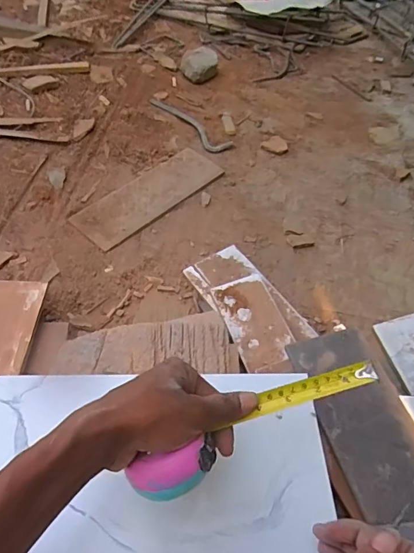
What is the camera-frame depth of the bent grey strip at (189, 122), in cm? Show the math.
Opposite edges: (150, 100), (230, 149)
Actual size parallel to the image plane ≈ 20.2 cm
Size in the image = √((230 - 150)² + (149 - 100)²) = 94 px
Focal length ≈ 440 px
Depth = focal length · actual size / size in the image = 440 · 20.2 / 94 = 94.6 cm
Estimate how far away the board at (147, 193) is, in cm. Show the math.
Opposite edges: (84, 236), (208, 159)
Actual size parallel to the image plane ≈ 26.5 cm
Size in the image = √((208 - 84)² + (236 - 159)²) = 146 px
Depth = focal length · actual size / size in the image = 440 · 26.5 / 146 = 79.9 cm
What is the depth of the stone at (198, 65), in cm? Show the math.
Opposite edges: (179, 65), (218, 65)
Actual size parallel to the image plane ≈ 9.5 cm
Size in the image = 218 - 179 = 39 px
Depth = focal length · actual size / size in the image = 440 · 9.5 / 39 = 107.2 cm
